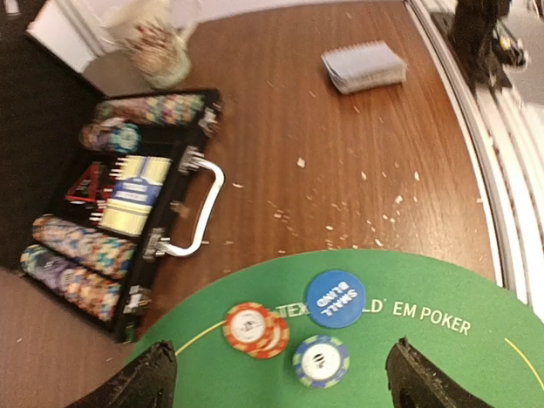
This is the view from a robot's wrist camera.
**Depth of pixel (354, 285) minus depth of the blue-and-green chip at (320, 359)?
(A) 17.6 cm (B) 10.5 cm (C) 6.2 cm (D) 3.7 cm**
(D) 3.7 cm

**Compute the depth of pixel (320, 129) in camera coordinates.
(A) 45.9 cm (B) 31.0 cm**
(B) 31.0 cm

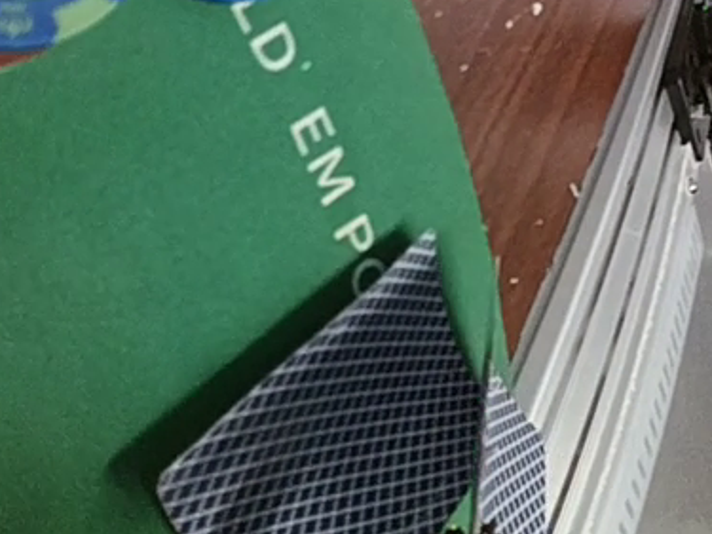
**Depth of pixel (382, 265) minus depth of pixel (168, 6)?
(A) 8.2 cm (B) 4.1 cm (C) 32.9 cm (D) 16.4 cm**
(B) 4.1 cm

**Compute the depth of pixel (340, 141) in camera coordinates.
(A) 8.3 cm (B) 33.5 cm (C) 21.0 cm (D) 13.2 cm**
(D) 13.2 cm

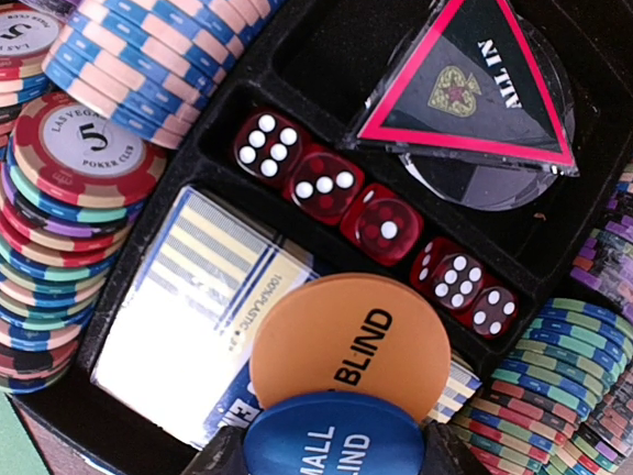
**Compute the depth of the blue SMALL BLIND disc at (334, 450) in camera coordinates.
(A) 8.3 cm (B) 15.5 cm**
(A) 8.3 cm

